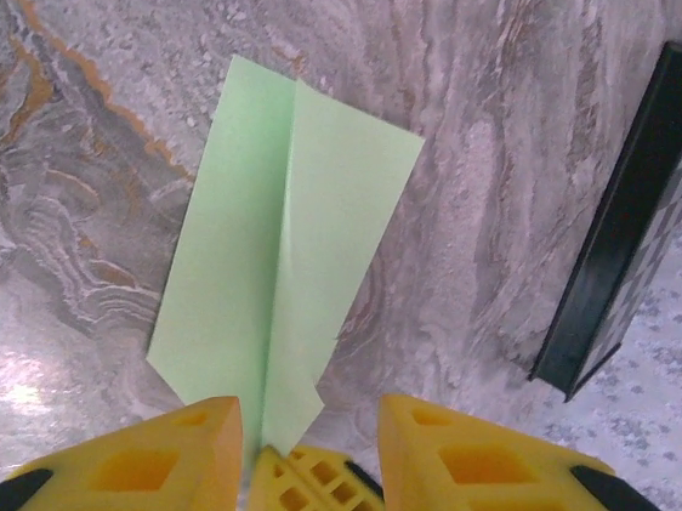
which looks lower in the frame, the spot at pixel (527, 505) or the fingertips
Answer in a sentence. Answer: The spot at pixel (527, 505) is lower in the frame.
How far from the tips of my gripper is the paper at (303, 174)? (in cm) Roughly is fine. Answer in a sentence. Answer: The distance from the fingertips to the paper is 10 cm.
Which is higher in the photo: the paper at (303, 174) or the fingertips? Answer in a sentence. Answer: The paper at (303, 174) is higher in the photo.
